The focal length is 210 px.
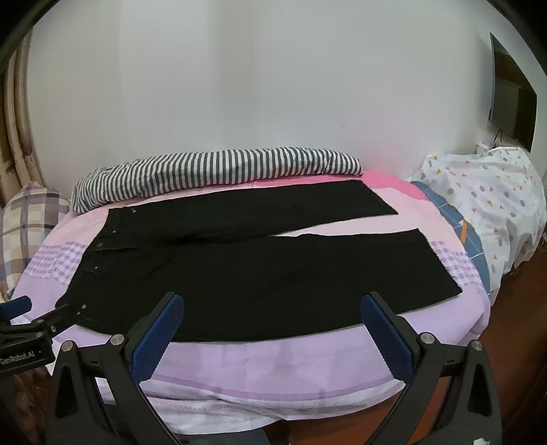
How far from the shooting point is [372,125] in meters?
0.621

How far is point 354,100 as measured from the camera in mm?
572

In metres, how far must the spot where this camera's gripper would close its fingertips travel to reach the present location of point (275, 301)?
0.164

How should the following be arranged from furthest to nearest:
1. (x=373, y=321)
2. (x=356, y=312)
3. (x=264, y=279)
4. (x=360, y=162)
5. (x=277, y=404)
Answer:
(x=360, y=162)
(x=264, y=279)
(x=356, y=312)
(x=277, y=404)
(x=373, y=321)

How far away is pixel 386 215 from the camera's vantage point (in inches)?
18.10

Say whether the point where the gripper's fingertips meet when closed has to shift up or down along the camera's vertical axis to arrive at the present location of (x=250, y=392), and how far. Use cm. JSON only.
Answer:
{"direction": "down", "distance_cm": 13.8}

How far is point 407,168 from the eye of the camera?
71.1cm

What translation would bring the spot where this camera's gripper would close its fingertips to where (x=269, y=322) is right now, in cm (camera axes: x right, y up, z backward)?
(-0.7, -8.4, -12.5)

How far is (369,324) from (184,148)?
28.58 inches

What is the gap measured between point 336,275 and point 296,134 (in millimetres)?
504

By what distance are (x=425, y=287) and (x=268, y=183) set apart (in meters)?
0.458

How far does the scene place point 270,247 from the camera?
36.6cm

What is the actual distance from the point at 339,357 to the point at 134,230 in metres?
0.440

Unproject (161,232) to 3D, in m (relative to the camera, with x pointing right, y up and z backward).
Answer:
(-0.220, -0.005, -0.372)

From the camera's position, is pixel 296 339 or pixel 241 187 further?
pixel 241 187

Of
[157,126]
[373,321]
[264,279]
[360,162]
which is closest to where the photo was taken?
[373,321]

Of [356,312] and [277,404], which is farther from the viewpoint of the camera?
[356,312]

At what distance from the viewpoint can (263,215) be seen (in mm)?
444

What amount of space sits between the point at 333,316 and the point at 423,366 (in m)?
0.226

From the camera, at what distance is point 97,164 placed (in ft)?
1.966

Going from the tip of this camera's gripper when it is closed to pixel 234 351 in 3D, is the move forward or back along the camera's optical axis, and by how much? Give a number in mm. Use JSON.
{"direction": "forward", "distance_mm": 93}

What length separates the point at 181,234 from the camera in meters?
0.378

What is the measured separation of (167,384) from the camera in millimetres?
163

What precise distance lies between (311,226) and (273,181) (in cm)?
21.9

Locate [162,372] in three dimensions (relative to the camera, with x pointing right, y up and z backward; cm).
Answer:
(-13.5, -17.3, -18.7)

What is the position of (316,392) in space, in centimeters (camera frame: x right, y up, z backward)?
(4.7, -17.8, -17.7)

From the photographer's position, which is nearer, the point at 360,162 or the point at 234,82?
the point at 234,82
